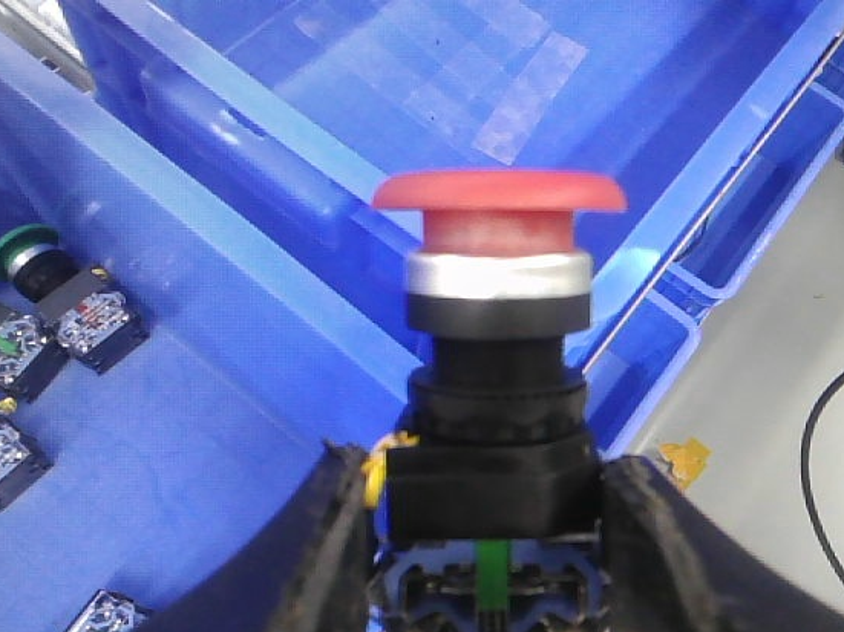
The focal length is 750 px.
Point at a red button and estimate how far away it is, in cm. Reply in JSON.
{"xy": [498, 190], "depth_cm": 10.2}
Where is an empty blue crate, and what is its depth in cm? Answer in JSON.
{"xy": [316, 63], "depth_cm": 50.6}
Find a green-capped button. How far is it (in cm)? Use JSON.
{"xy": [31, 253], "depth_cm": 38.2}
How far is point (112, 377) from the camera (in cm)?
39.4
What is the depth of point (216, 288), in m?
0.294
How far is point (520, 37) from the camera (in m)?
0.550
